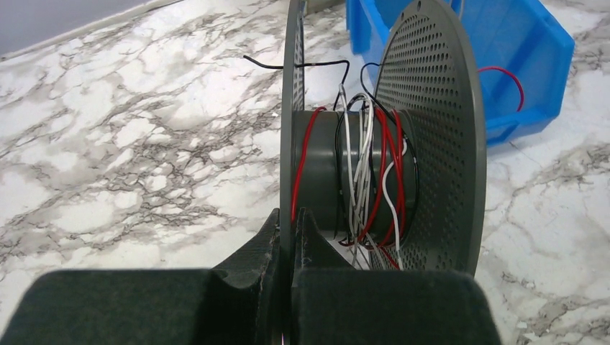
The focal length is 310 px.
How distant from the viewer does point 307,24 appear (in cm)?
47.3

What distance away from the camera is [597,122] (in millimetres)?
348

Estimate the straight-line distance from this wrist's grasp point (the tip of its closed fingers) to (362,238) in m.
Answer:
0.041

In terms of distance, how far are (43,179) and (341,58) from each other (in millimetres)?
440

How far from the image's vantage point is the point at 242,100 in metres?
0.428

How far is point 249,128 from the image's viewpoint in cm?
40.8

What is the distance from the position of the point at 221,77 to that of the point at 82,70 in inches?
9.70

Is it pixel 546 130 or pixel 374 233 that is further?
pixel 546 130

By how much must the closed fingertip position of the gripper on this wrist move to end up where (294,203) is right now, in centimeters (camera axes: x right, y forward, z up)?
(0.1, 0.3, 0.5)

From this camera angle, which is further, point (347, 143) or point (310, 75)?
point (310, 75)

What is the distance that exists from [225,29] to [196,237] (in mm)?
336

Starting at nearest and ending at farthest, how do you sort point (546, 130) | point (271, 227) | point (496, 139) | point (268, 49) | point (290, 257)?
point (290, 257), point (271, 227), point (496, 139), point (546, 130), point (268, 49)

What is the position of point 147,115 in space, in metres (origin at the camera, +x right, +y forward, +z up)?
(-0.228, 0.441, 0.087)

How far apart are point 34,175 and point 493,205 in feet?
1.900

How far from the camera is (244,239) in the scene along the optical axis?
13.61 inches

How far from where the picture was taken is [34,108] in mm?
477

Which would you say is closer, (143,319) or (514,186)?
(143,319)

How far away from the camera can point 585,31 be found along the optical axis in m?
0.401

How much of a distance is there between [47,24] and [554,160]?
79.0cm

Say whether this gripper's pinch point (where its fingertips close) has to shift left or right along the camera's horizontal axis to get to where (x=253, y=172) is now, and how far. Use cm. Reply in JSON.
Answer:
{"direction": "left", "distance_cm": 5.9}

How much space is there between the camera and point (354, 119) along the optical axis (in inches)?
6.45

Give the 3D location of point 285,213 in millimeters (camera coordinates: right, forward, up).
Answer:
(-8, 104, -12)

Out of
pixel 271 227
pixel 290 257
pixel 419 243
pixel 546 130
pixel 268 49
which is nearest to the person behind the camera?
pixel 290 257

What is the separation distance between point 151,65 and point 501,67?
0.483m

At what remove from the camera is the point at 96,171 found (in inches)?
16.19

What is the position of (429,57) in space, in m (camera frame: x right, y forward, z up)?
(0.056, 0.144, 0.055)

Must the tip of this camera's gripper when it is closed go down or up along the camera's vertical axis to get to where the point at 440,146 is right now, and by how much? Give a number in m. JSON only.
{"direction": "up", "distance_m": 0.031}
